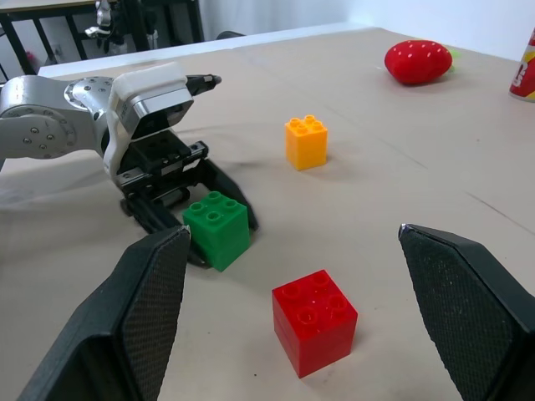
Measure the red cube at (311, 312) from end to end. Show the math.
Physical size ≈ 4.6 cm
Opposite edges: (295, 280), (335, 361)
Apparent size = √((335 - 295)² + (361 - 280)²) = 90 px
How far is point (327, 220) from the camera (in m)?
0.255
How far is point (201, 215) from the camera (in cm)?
21.4
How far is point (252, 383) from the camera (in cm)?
16.1
